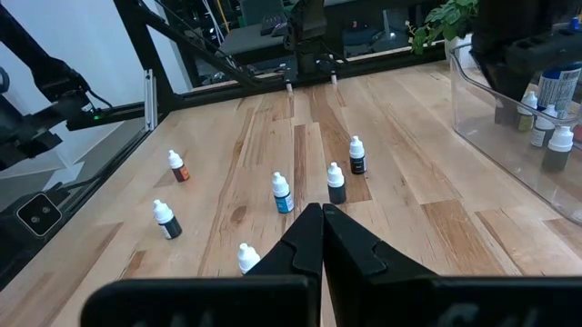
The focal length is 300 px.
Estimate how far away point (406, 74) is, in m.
0.649
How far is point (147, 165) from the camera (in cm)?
51.0
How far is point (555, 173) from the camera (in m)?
0.285
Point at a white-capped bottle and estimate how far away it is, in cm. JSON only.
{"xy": [282, 192], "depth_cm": 32.3}
